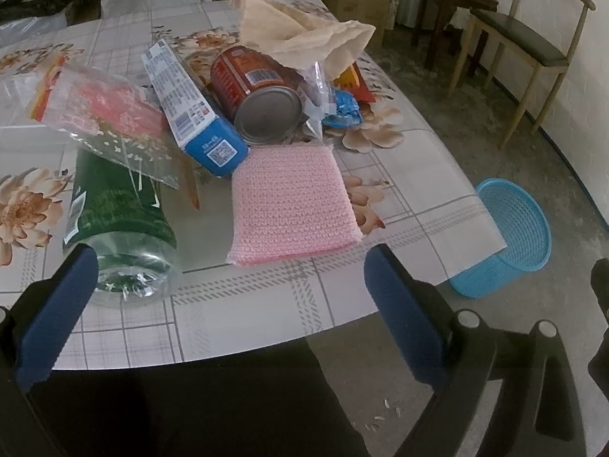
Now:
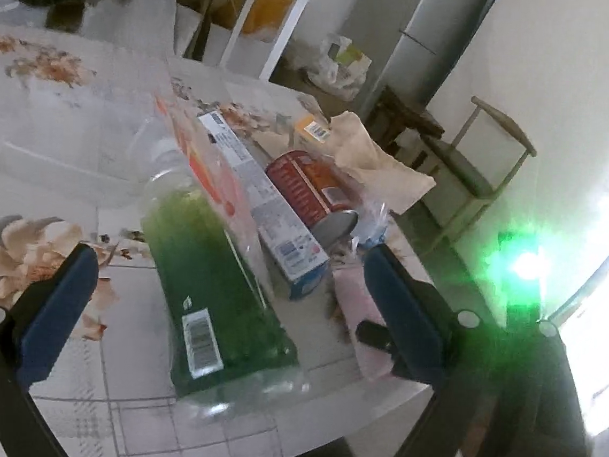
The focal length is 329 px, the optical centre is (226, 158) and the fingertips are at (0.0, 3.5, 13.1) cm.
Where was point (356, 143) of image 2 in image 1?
[257, 16]
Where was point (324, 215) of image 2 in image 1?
[245, 97]
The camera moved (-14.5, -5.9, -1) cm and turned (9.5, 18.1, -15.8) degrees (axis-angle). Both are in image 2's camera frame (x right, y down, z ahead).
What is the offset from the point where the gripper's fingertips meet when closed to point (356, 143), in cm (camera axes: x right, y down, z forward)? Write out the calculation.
In image 1: (257, 16)
Lens distortion: small
With the camera's turn undone = (257, 16) rotated by (-9.5, -18.1, 15.8) degrees = (183, 75)
Disparity in x = 183 - 356 = -173 px
Pixels from centre = 183 - 226 = -43 px
Depth = (focal length * move right - pixels from centre * move ahead) / disparity = (329 * (-14.5) - (-43) * (-1)) / (-173) = (-4770.5 - 43) / (-173) = -4813.5 / (-173) = 27.8 cm
Right of the camera ~ 11.6 cm
Down from the camera ~ -1.4 cm
Offset = (right, down, depth) - fingertips = (11.6, -1.4, 27.8) - (0.0, 3.5, 13.1) = (11.6, -4.9, 14.7) cm
Between the fingers? no
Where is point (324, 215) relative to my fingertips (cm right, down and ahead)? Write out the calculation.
In image 1: (245, 97)
Lens distortion: small
With the camera's turn undone = (245, 97) rotated by (-9.5, -18.1, 15.8) degrees = (150, 144)
Disparity in x = 150 - 324 = -174 px
Pixels from centre = 150 - 226 = -76 px
Depth = (focal length * move right - pixels from centre * move ahead) / disparity = (329 * (-14.5) - (-76) * (-1)) / (-174) = (-4770.5 - 76) / (-174) = -4846.5 / (-174) = 27.9 cm
Right of the camera ~ 8.7 cm
Down from the camera ~ 5.1 cm
Offset = (right, down, depth) - fingertips = (8.7, 5.1, 27.9) - (0.0, 3.5, 13.1) = (8.7, 1.6, 14.8) cm
Between the fingers? no
